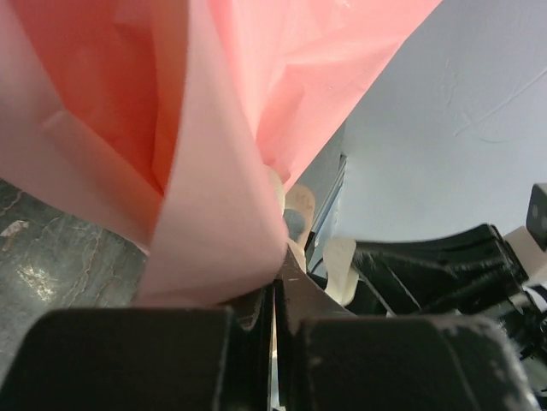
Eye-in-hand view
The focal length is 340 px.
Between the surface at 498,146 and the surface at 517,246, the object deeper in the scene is the surface at 498,146.
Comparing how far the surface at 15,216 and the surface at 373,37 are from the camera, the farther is the surface at 373,37.
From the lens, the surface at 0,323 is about 4.5 in away.
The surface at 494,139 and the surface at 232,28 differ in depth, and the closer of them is the surface at 232,28.
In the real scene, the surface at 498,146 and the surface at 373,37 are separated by 20.2 in, point to point.
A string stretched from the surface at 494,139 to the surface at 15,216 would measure 25.4 in.
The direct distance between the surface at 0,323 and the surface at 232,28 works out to 5.0 in.
